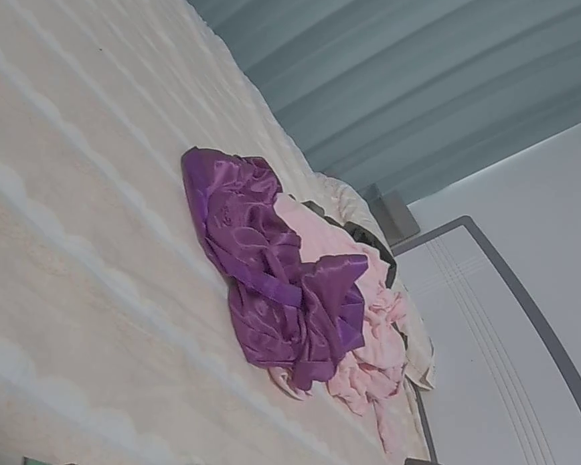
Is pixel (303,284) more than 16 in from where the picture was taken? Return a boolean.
false
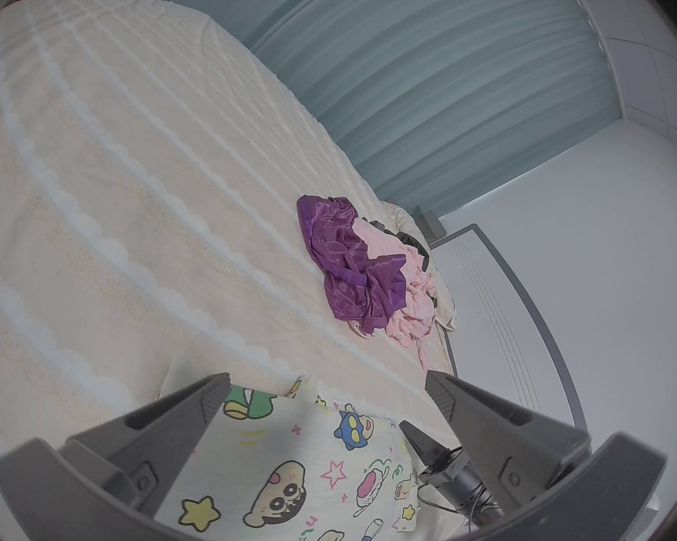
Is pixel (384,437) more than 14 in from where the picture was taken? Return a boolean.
false
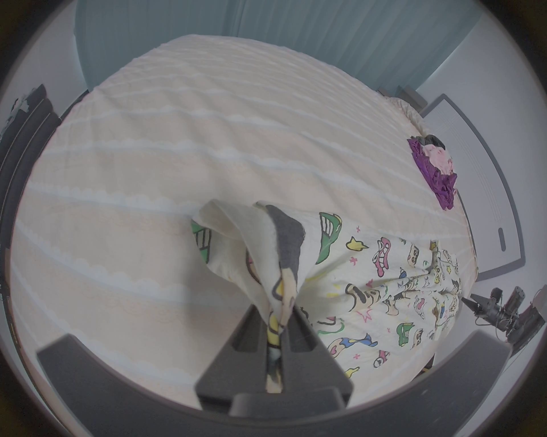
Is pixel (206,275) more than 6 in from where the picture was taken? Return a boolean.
false
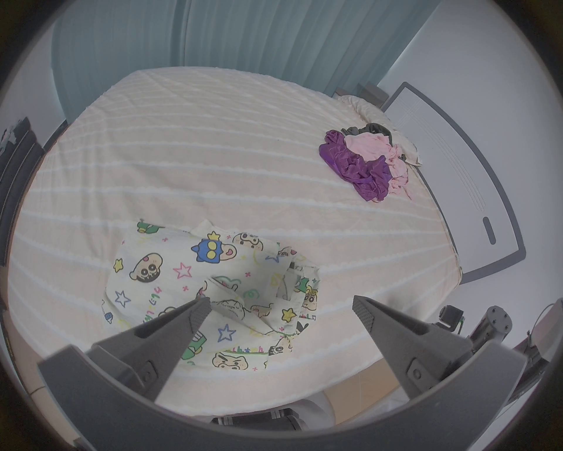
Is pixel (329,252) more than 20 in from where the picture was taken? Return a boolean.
false
